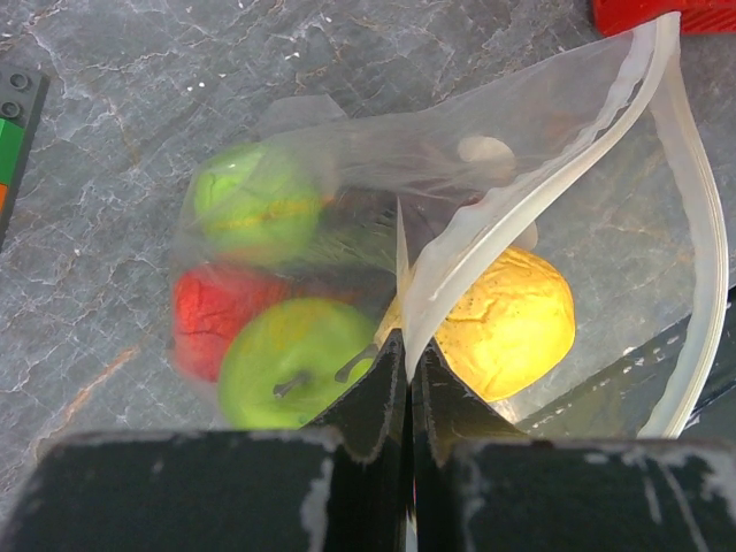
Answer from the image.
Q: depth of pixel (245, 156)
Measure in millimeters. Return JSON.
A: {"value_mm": 307}
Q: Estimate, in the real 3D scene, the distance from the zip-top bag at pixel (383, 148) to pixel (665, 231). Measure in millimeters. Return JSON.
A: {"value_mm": 225}
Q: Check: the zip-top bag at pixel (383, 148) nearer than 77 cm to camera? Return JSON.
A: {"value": true}
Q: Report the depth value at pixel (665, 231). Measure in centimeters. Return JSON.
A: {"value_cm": 35.8}
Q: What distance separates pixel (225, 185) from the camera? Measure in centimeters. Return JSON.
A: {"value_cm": 30.3}
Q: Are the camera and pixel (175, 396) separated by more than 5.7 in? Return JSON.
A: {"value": true}
